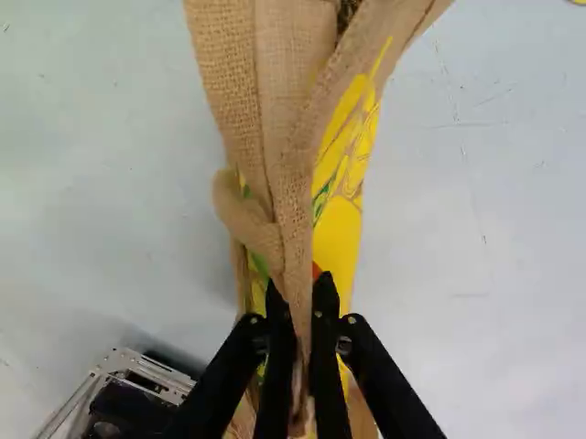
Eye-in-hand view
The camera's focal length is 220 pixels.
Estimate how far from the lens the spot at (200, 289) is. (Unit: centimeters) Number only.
44.2
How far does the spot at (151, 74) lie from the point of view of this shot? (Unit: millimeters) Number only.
309
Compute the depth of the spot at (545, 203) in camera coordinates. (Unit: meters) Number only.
0.372
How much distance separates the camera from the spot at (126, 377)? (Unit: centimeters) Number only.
42.1
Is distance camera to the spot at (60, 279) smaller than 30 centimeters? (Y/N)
N
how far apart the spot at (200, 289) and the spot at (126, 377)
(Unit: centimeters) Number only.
21.9
